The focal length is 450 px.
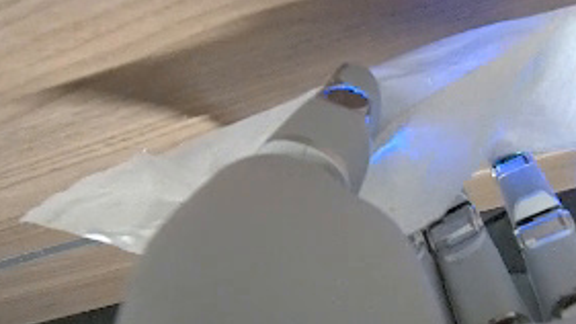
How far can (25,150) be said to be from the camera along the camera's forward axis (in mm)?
251

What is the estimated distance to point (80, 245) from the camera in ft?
1.313

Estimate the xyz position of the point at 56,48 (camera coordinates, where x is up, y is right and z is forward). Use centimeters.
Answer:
(3.5, -7.7, 18.4)

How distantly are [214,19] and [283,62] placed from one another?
0.123 ft

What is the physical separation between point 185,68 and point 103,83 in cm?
3.3

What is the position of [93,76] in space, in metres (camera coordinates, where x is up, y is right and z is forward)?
(0.029, -0.072, 0.201)

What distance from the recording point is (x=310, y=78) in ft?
0.713

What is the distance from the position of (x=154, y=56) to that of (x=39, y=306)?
0.529 m

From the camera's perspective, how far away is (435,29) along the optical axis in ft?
0.626

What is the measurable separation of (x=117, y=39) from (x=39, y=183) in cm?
13.8

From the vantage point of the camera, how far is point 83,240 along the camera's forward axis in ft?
1.298

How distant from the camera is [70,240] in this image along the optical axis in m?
0.391

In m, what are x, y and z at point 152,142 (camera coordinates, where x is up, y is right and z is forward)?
(0.008, -0.066, 0.257)

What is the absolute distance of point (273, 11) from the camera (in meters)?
0.174

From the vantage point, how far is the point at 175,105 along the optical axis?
225 millimetres

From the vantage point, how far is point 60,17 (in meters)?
0.170
